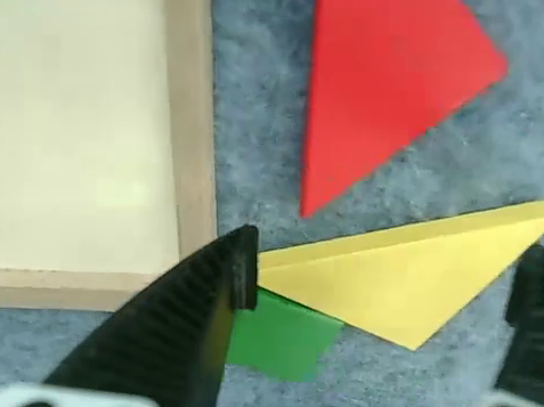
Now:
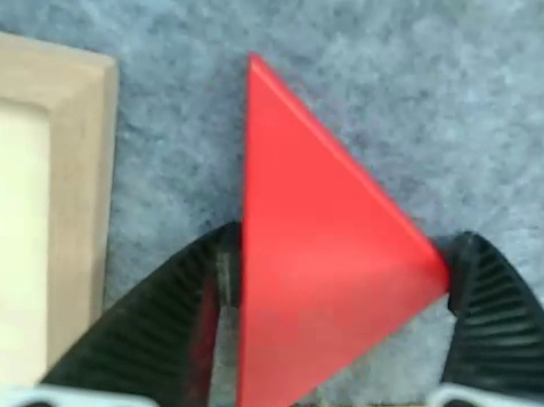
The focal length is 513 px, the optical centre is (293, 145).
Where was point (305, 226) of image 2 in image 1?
[383, 24]
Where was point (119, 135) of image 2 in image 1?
out of view
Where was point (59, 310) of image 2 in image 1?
[185, 145]
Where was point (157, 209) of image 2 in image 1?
[252, 45]
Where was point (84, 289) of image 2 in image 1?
[204, 121]
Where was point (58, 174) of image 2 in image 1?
[173, 13]
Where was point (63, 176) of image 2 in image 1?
[177, 14]
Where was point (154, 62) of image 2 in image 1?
out of view
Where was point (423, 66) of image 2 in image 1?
out of view
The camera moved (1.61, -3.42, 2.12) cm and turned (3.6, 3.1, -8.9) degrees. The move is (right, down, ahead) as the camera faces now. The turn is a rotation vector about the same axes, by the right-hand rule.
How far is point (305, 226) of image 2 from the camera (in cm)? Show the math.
Same point in image 1: (383, 24)
Lens distortion: small
Corrected for the turn = (383, 24) rotated by (-3.6, -3.1, 8.9) degrees = (369, 71)
Shift in y = 71 - 226 = -155 px
Pixels from centre = 71 - 145 = -74 px
Depth = (focal length * move down - pixels from centre * move ahead) / shift = (513 * (-3.42) - (-74) * 2.12) / (-155) = (-1754.46 - (-156.88)) / (-155) = -1597.58 / (-155) = 10.3 cm
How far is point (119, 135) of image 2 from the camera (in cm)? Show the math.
Same point in image 1: out of view, so can't triangulate
Estimated depth ≈ 10.8 cm
